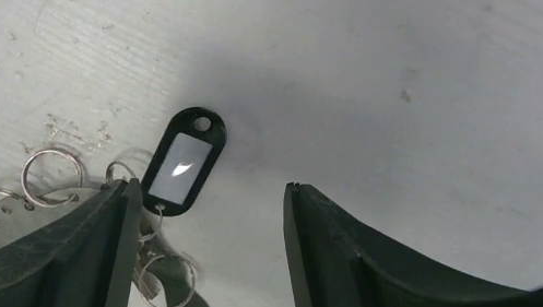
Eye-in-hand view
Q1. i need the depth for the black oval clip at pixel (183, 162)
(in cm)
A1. 18.2

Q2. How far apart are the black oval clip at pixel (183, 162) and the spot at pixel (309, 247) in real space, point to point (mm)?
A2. 82

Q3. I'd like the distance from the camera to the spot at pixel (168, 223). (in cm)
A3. 19.6

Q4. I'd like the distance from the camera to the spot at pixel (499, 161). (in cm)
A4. 18.0

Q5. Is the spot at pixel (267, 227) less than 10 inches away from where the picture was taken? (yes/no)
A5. yes

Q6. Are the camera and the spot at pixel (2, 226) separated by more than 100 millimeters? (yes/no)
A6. yes

